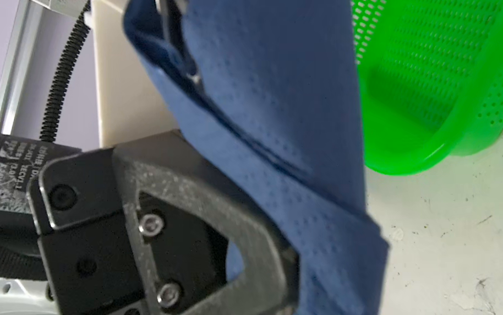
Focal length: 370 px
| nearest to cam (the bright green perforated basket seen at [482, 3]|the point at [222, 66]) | The point at [222, 66]. |
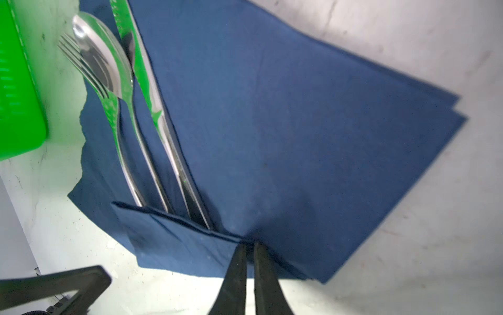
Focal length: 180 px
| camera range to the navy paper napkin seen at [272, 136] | 0.08 m. |
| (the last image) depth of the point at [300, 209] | 0.08 m. |
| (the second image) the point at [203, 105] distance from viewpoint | 0.09 m. |
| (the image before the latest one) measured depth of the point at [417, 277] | 0.33 m. |
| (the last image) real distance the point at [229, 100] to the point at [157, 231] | 0.11 m. |
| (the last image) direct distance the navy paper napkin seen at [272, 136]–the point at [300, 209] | 0.03 m. |
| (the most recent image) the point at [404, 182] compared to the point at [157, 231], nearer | The point at [404, 182]. |
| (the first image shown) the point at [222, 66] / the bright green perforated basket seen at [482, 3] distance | 0.37 m. |
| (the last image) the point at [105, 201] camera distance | 0.16 m. |
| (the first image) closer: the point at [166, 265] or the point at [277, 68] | The point at [277, 68]. |
